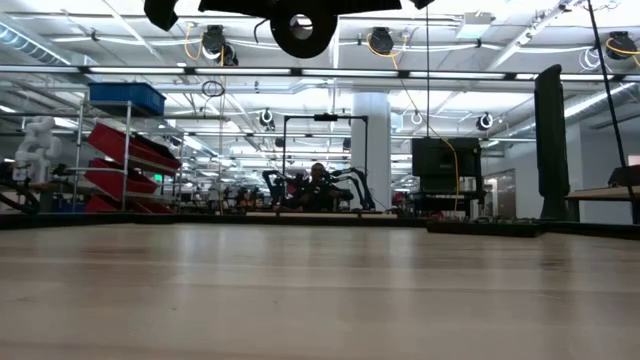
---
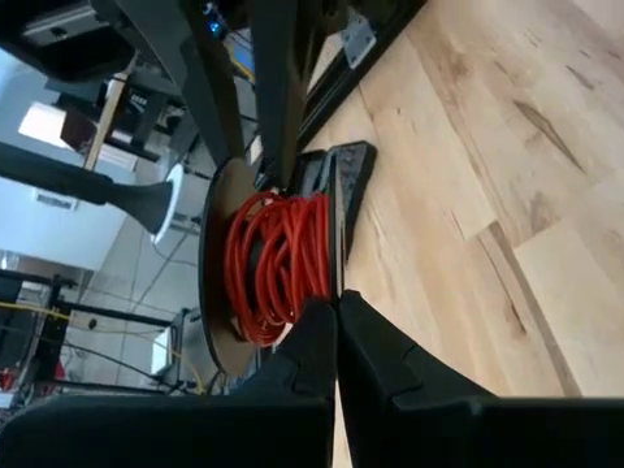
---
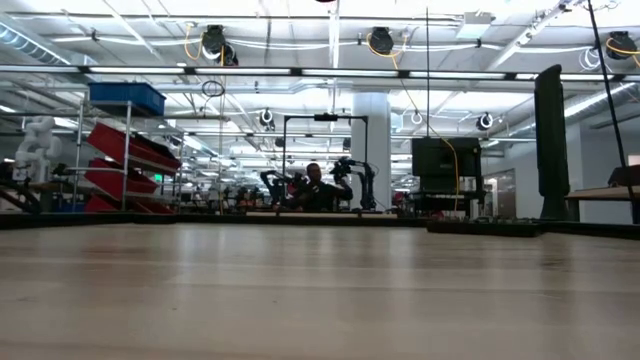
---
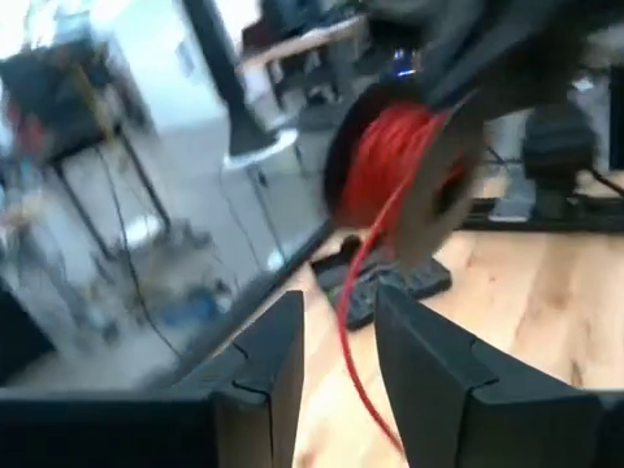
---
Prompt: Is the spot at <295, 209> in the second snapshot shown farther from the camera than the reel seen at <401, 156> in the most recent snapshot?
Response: no

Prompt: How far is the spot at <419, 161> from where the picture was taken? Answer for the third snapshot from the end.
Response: 467 mm

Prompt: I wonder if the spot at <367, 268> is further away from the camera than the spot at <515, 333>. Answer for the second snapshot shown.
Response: yes

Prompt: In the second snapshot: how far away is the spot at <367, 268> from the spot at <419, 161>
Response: 132 mm

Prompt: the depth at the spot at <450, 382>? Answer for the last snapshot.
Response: 66 mm

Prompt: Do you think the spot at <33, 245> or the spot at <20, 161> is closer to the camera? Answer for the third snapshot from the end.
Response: the spot at <20, 161>

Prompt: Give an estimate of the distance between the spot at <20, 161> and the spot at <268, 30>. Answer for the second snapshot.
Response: 2047 mm

